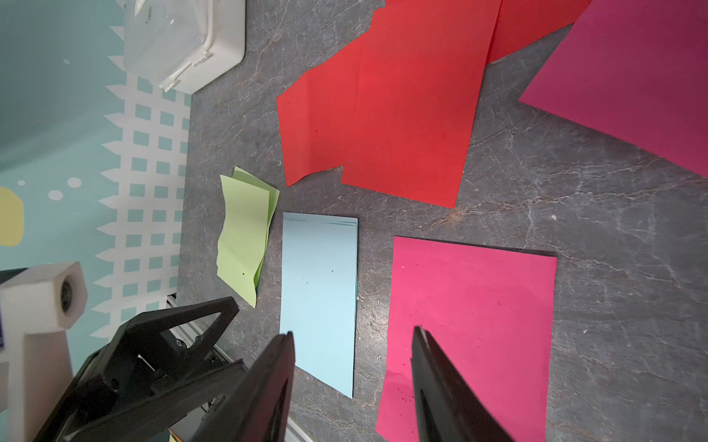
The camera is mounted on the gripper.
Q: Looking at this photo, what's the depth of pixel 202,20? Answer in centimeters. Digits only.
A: 42.3
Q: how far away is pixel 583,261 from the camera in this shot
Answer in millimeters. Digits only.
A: 197
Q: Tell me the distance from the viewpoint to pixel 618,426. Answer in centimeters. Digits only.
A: 18.4
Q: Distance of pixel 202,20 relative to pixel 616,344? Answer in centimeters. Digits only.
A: 64.9
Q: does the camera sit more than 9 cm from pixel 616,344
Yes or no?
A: yes
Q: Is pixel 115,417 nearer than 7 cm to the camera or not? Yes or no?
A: no
